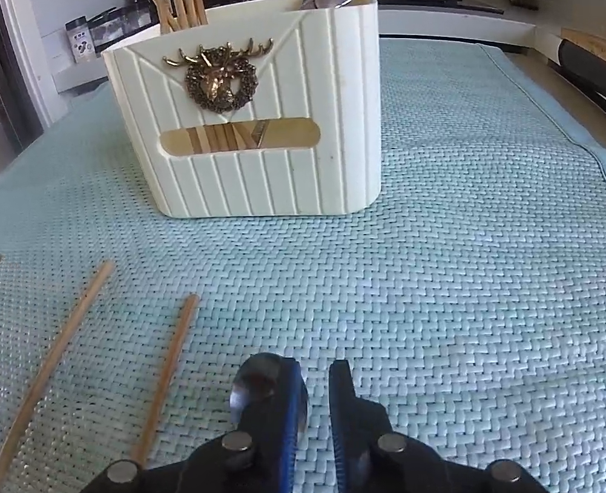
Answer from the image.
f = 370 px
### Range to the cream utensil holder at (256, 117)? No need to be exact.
19 cm.

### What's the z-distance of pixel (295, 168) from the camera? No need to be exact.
Depth: 21 cm.

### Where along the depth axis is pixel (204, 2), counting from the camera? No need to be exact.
The depth is 77 cm.

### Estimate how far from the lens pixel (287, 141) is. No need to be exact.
Roughly 20 cm from the viewpoint.

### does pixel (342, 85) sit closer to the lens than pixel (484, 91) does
yes

